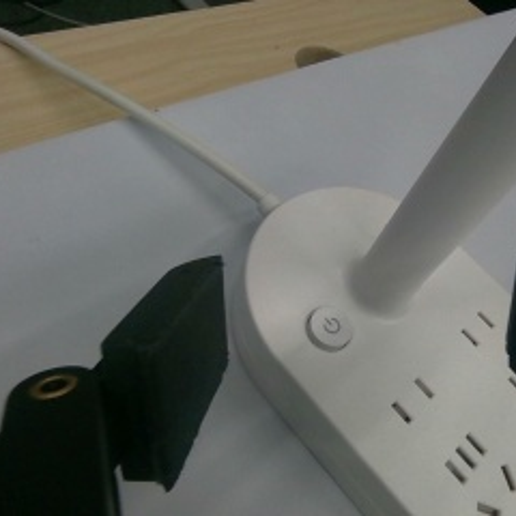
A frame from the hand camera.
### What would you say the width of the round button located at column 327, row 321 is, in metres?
around 0.015 metres

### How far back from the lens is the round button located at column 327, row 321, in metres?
around 0.159 metres

